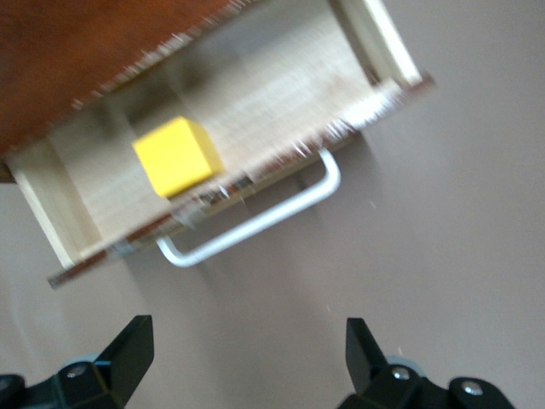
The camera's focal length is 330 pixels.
**Question:** How far from the camera would you say the drawer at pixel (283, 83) is? Give it in cm. Leave out the unit.
**Answer:** 29.3

**Question:** How far from the camera would you say the yellow block is? Give it in cm. Leave out the unit.
**Answer:** 26.1

**Question:** Whether the drawer is to the gripper's right. Return a boolean.
**Answer:** True

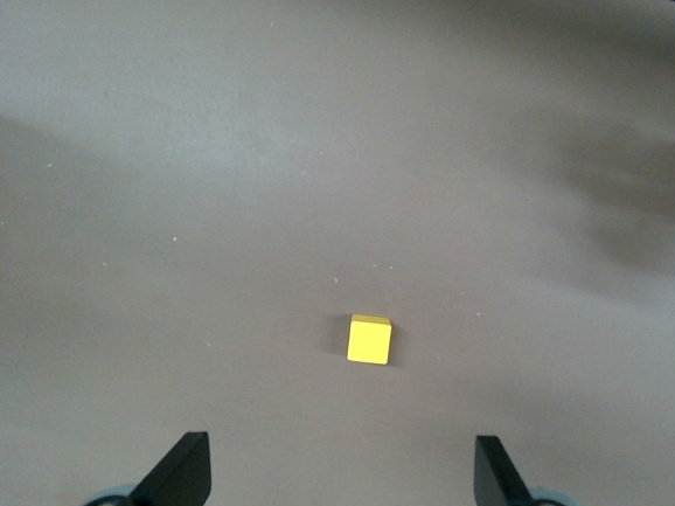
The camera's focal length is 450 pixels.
**Question:** How far from the camera would you say the yellow block is? Give it in cm. Leave out the unit.
**Answer:** 55.8

